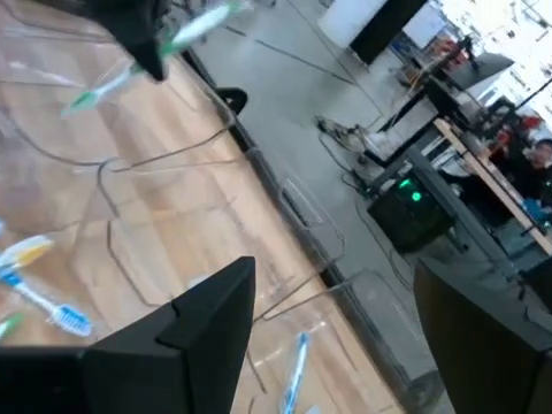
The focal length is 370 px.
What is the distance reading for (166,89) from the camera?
62.2cm

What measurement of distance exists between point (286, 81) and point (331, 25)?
202.8 centimetres

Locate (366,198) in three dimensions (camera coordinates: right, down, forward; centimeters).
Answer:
(80.8, -7.7, 329.8)

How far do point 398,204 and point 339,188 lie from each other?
1.635 feet

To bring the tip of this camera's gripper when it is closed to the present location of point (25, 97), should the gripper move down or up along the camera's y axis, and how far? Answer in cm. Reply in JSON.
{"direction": "up", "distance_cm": 14.1}

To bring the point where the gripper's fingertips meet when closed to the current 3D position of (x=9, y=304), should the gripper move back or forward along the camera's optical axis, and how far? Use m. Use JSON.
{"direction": "forward", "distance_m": 0.183}

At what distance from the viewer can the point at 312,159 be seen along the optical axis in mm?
3142

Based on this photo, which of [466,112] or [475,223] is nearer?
[475,223]

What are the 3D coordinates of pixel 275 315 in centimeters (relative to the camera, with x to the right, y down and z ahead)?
(0.0, 13.2, 45.3)

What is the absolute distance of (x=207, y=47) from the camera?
326.6 centimetres

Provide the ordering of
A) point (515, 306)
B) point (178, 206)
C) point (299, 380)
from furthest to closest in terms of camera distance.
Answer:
1. point (178, 206)
2. point (299, 380)
3. point (515, 306)

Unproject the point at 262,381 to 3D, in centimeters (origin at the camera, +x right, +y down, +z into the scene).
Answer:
(-1.3, 17.9, 38.4)

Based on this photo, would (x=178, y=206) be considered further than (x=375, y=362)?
No

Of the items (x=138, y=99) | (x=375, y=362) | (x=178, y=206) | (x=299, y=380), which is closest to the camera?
(x=299, y=380)

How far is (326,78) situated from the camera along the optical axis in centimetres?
485.9

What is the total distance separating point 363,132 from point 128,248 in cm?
374.3

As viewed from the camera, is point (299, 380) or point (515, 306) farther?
point (299, 380)

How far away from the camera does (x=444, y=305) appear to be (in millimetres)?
85

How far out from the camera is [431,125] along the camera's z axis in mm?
3305

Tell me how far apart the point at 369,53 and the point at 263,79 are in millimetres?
2410

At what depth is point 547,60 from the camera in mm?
3823

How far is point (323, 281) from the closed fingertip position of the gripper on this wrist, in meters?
0.464

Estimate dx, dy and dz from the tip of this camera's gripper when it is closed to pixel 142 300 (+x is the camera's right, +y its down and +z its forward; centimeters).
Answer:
(-14.3, 6.9, 25.2)

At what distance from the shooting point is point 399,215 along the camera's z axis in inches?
118.57

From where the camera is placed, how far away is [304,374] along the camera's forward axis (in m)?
0.421

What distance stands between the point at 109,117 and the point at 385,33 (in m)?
5.434

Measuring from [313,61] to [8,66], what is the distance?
478.0 cm
